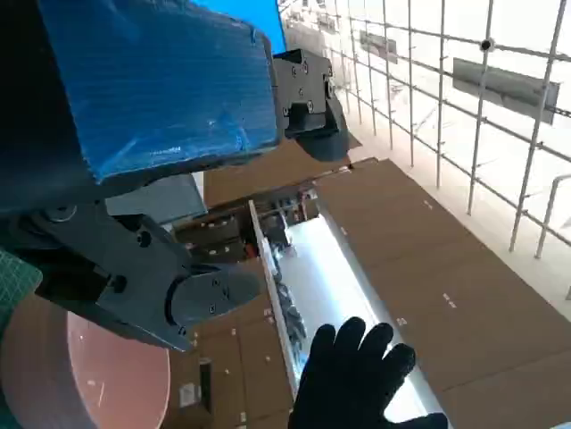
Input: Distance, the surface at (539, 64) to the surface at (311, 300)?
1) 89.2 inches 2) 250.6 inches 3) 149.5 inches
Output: 1
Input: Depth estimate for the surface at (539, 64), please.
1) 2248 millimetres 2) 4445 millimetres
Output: 1
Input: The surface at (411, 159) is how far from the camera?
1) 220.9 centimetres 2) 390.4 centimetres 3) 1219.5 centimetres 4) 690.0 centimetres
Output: 2
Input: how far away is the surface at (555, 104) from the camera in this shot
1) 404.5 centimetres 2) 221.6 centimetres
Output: 2
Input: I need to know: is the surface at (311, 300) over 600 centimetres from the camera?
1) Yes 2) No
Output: 2
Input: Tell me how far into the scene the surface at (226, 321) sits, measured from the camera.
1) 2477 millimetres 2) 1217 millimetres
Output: 1
